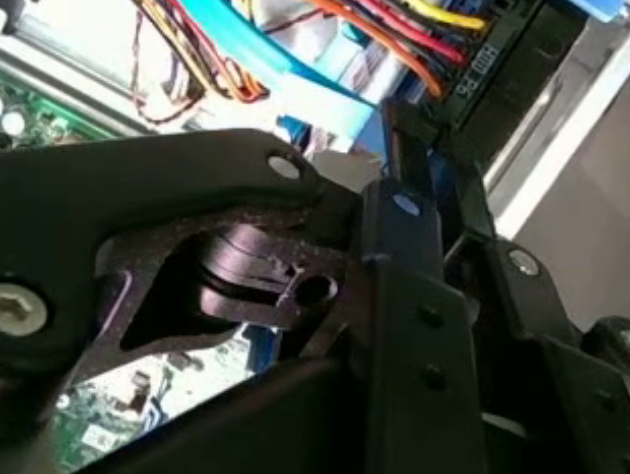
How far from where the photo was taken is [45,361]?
0.230 ft

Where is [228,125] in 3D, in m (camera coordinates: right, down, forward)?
(-0.034, -0.044, 0.319)

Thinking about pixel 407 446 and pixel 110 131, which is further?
pixel 110 131

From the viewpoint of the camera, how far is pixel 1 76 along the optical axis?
11.92 inches

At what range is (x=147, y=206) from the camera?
0.303 ft

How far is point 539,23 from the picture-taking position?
153 mm

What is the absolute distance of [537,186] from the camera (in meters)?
0.17

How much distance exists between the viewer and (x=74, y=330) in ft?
0.24

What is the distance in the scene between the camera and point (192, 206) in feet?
0.32

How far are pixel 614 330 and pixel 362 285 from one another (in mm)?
45

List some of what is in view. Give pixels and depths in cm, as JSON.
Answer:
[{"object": "disk", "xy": [527, 33], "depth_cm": 15.4}]

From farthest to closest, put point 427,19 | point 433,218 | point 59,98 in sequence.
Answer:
point 59,98 → point 427,19 → point 433,218

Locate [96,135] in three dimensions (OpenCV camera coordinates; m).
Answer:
(-0.083, -0.039, 0.311)

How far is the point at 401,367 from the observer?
3.32 inches

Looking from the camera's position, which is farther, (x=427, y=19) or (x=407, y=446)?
(x=427, y=19)

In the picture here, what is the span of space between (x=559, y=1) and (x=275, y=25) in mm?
162

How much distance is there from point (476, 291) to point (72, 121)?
0.735 ft

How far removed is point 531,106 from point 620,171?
117 mm
